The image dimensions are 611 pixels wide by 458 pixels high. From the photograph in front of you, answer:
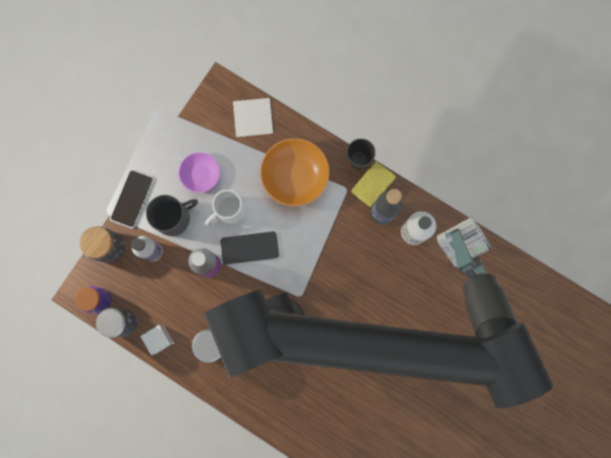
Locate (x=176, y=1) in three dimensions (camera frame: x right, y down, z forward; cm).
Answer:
(-52.9, -93.1, 264.8)

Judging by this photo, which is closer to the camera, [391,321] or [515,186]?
[391,321]

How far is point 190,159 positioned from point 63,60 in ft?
4.248

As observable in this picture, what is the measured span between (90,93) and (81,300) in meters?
1.338

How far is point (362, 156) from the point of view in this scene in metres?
1.651

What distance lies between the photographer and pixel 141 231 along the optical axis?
1629 millimetres

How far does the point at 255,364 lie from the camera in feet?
3.204

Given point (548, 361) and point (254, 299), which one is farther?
point (548, 361)

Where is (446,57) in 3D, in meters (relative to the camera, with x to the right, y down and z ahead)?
(0.568, -0.691, 2.613)

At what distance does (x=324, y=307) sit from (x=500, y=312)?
576 mm

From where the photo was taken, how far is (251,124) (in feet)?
5.456

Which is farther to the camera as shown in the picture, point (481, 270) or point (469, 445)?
point (469, 445)

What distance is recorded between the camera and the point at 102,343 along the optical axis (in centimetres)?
245.5

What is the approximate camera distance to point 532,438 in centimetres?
155.8

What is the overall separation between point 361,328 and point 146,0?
2090 mm

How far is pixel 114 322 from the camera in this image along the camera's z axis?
4.843 ft

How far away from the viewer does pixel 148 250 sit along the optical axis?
59.22 inches
